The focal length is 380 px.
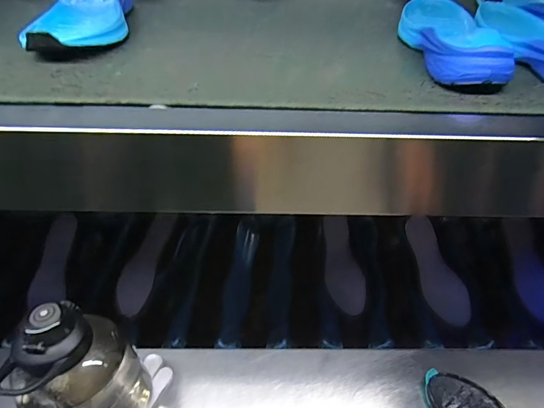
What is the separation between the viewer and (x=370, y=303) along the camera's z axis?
0.690m

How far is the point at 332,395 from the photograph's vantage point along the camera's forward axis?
55.1 cm

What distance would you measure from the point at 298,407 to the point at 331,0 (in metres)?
0.645

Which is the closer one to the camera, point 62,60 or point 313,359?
point 62,60

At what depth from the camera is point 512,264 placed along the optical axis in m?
0.721

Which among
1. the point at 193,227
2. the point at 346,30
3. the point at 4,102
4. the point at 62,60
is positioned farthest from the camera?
the point at 193,227

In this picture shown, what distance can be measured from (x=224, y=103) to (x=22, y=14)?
40.9cm

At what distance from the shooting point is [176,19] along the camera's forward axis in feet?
1.920

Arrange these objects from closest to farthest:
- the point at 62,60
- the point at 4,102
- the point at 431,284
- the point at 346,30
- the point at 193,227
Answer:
the point at 4,102
the point at 62,60
the point at 346,30
the point at 431,284
the point at 193,227

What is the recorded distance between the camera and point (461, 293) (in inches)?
26.71

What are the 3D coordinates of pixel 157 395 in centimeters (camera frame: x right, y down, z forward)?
(-16.8, 28.8, 56.8)

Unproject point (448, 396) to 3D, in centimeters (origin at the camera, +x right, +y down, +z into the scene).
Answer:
(26.5, 28.9, 51.8)

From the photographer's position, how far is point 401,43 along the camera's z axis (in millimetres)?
516

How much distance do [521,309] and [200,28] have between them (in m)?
0.748

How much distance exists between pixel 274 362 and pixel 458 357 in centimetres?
29.9

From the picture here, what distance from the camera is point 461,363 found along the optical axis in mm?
565

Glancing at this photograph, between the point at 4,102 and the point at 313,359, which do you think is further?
the point at 313,359

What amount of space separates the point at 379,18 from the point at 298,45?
0.525 feet

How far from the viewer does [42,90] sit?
0.427 m

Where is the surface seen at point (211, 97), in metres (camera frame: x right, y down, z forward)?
(-0.058, -0.105, 0.410)

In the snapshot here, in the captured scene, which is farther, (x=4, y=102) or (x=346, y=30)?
(x=346, y=30)

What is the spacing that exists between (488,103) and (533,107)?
1.72 inches

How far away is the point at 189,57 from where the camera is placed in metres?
0.483
